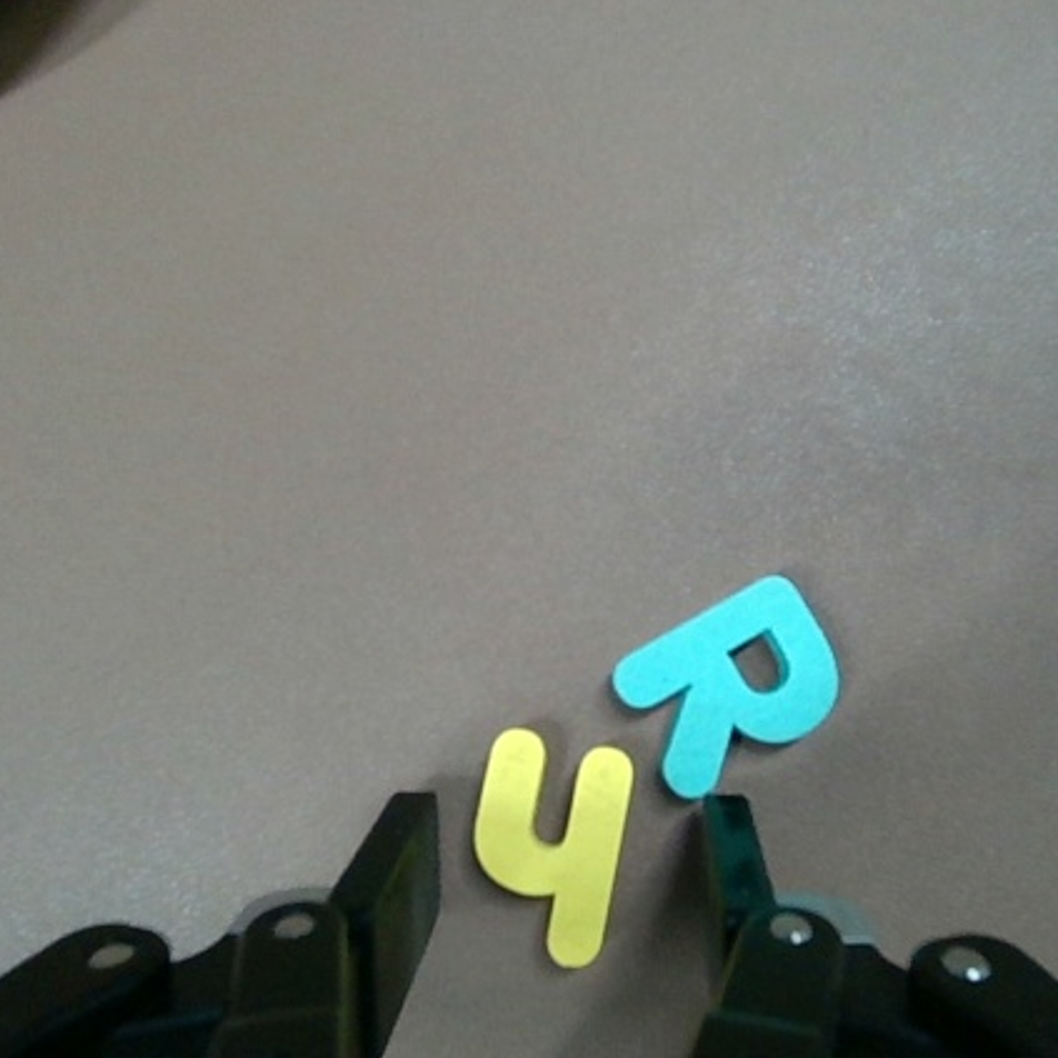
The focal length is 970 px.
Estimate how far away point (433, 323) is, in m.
0.176
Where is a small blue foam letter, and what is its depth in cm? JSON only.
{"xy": [686, 661], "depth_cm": 15.9}
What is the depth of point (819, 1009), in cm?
9.8
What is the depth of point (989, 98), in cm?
18.7
